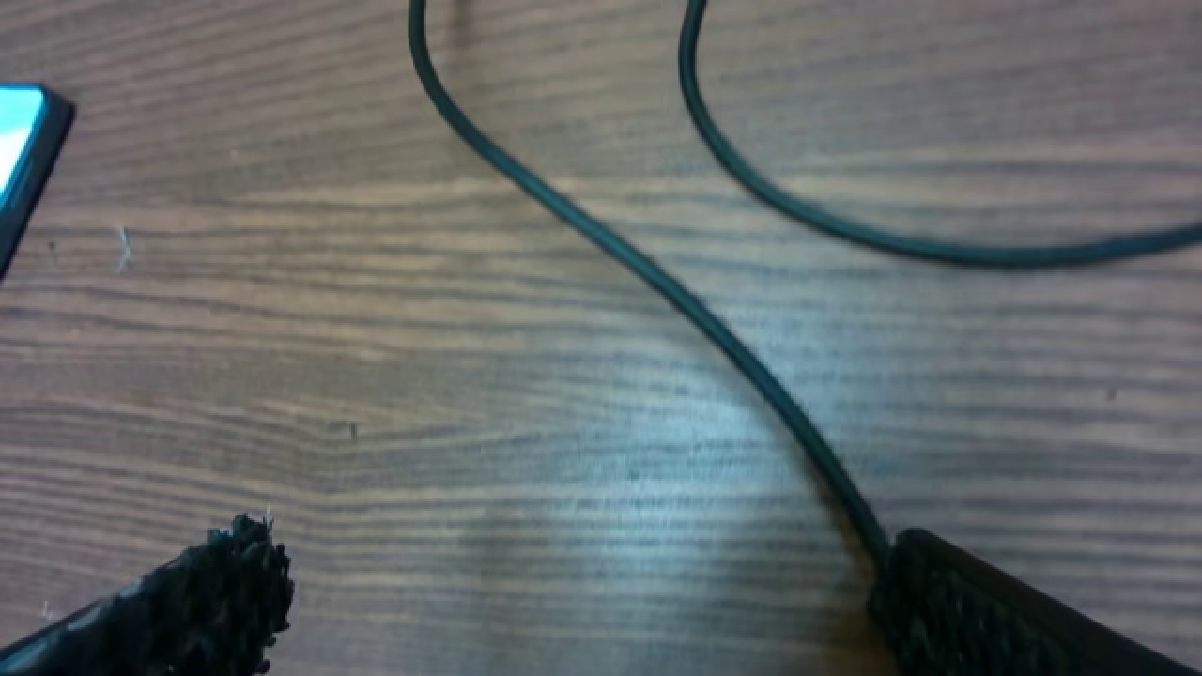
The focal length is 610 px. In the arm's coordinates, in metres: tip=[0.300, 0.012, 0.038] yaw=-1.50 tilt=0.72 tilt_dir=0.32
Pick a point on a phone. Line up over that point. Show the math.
Phone: at (34, 111)
Spot straight below the gripper: (640, 539)
Offset right in the image: about -0.221 m
Offset up in the image: about 0.143 m
Image right, in the arm's axes = (cos(yaw), sin(yaw)) = (cos(-1.50), sin(-1.50)) = (0.071, -0.997)
Image up, in the arm's axes = (-sin(yaw), cos(yaw)) = (0.997, 0.071)
Move = offset right * image right + offset up * image up = -0.221 * (0.071, -0.997) + 0.143 * (0.997, 0.071) = (0.127, 0.230) m
Target = tip + move = (0.300, 0.012) + (0.127, 0.230) = (0.427, 0.242) m
Length of the move = sqrt(0.127^2 + 0.230^2) = 0.263 m
Lined up already (within 0.02 m)? 0.263 >= 0.02, so no
